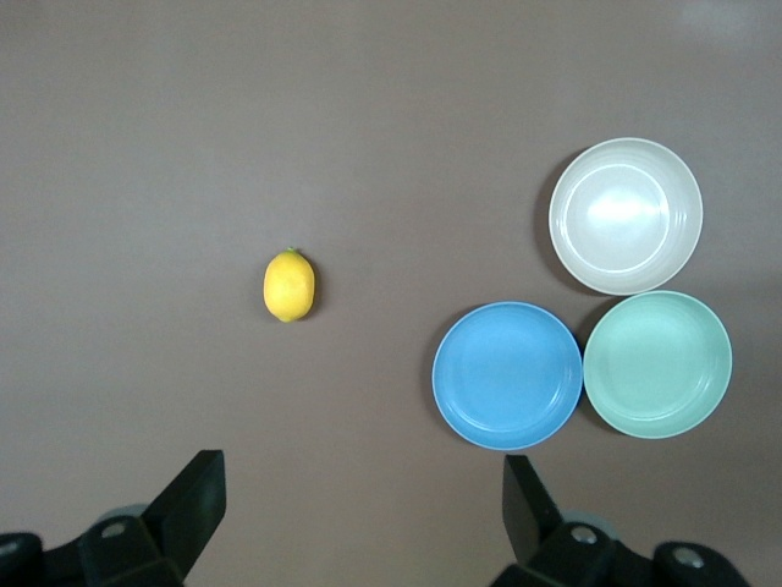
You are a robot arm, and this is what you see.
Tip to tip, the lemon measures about 89 millimeters.
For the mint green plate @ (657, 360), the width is 193 millimeters.
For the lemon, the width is 60 millimeters.
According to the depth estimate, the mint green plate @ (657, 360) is 632 millimeters from the camera.
